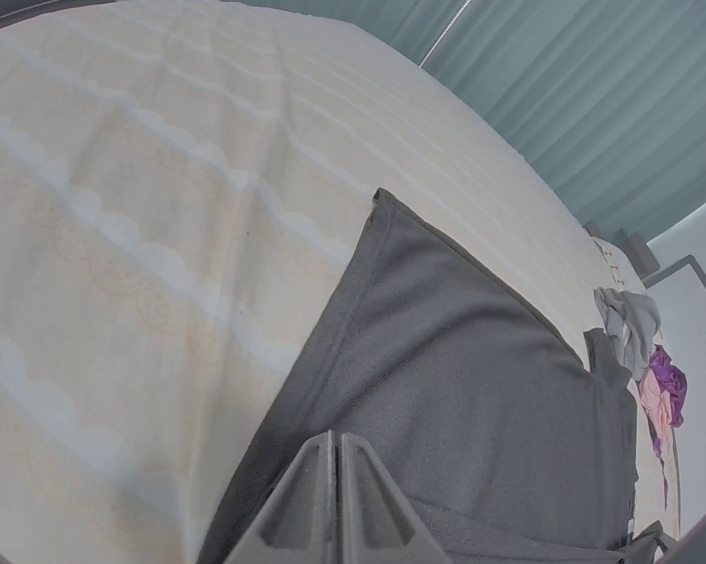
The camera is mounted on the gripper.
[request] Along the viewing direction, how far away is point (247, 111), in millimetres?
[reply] It's 202 mm away.
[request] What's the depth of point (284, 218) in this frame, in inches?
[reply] 6.5 in or so.
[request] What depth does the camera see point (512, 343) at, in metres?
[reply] Depth: 0.215 m.
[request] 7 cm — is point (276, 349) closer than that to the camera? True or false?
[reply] False
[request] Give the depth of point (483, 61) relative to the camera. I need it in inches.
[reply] It's 42.7 in away.
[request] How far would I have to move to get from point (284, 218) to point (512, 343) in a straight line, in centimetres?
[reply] Roughly 20.6 cm in a straight line.
